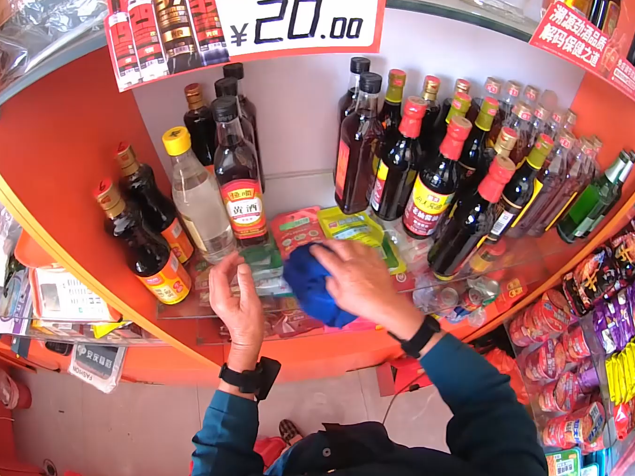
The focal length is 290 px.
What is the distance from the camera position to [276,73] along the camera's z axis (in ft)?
1.40

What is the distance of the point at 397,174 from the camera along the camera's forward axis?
0.45 m

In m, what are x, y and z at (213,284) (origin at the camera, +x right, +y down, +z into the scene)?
(-0.140, 0.063, 0.370)

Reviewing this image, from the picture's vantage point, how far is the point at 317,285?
1.425ft

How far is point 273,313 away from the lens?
746 mm

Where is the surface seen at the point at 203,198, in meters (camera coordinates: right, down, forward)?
(-0.155, -0.053, 0.366)

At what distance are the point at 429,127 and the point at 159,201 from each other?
457 mm

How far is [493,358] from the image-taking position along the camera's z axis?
3.290 ft

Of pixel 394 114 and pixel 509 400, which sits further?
pixel 394 114

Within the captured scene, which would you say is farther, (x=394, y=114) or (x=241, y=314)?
(x=394, y=114)

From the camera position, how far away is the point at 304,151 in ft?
1.77

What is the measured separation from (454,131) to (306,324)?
2.010 ft

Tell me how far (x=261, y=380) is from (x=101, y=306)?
11.49 inches

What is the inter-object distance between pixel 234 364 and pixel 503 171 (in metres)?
0.43

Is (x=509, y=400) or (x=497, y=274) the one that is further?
(x=497, y=274)

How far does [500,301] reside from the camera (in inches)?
32.64

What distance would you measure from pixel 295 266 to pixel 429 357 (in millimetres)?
243

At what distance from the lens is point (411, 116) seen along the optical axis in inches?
14.51

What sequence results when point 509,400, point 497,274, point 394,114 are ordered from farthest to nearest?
1. point 497,274
2. point 394,114
3. point 509,400

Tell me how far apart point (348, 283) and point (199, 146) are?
0.32m

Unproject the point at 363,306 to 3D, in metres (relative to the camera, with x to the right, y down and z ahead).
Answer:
(0.062, 0.094, 0.381)

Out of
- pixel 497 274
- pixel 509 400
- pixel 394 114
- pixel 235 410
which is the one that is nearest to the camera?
pixel 509 400

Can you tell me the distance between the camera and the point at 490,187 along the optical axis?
12.41 inches
